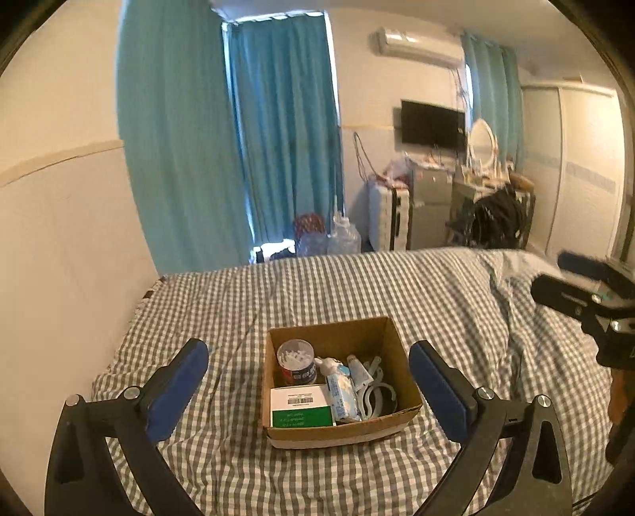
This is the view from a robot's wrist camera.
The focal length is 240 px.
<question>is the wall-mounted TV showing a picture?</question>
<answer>No, the screen is dark.</answer>
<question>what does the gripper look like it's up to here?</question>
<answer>It seems to be packing or unpacking small household items.</answer>
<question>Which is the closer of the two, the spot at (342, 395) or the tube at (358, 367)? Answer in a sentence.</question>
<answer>Between the spot at (342, 395) and the tube at (358, 367), the one closer to the camera is the spot at (342, 395).</answer>
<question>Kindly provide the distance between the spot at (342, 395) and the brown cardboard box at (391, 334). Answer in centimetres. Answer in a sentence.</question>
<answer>The actual distance between the spot at (342, 395) and the brown cardboard box at (391, 334) is close to 15.0 centimetres.</answer>
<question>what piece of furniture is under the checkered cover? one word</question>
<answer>Bed</answer>
